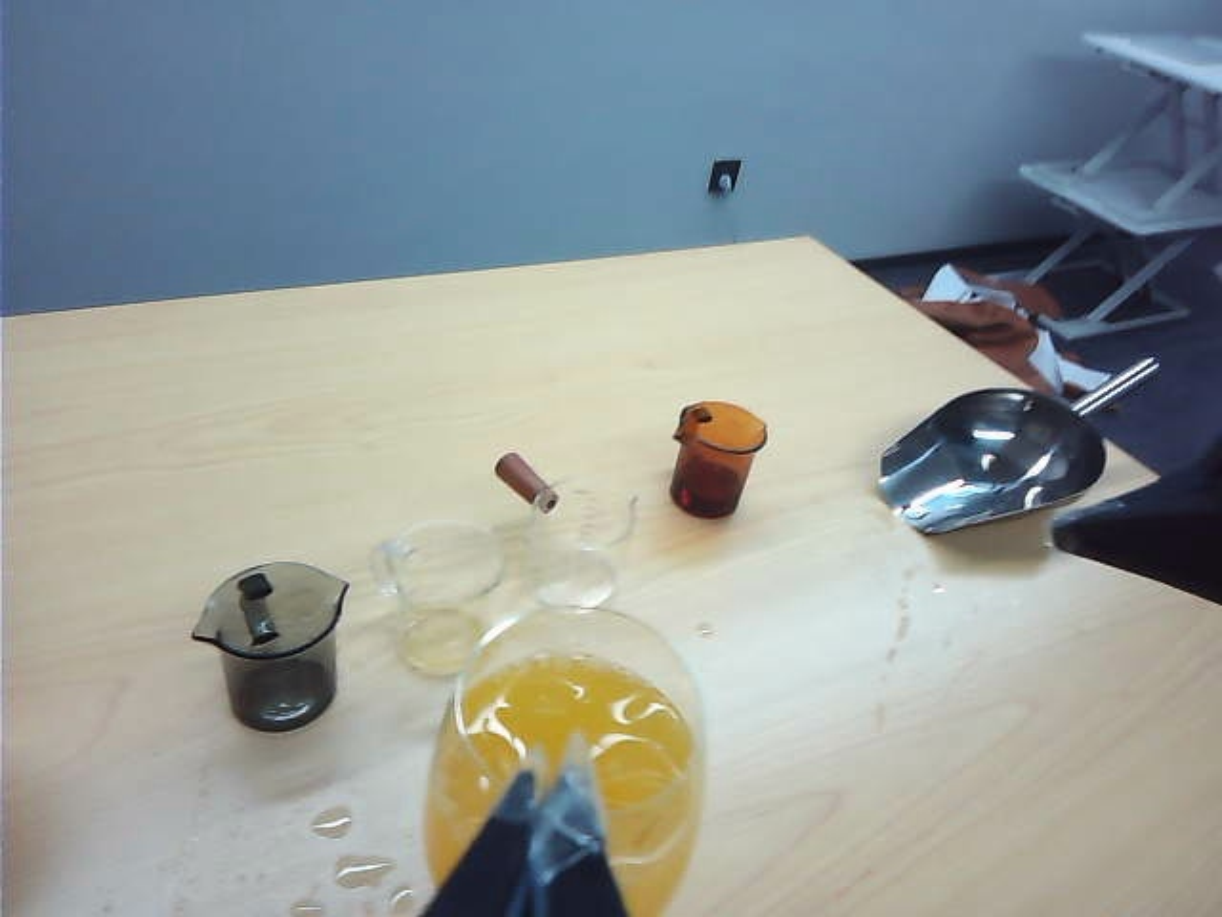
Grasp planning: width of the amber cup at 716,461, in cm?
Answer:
I'd say 4.9 centimeters.
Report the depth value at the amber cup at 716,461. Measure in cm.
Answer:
Close to 56.2 centimeters.
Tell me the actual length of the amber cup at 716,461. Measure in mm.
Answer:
I make the amber cup at 716,461 about 81 millimeters.
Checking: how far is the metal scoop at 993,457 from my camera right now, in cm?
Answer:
Maybe 68.5 centimeters.
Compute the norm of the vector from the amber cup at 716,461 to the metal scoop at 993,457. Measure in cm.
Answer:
26.1 centimeters
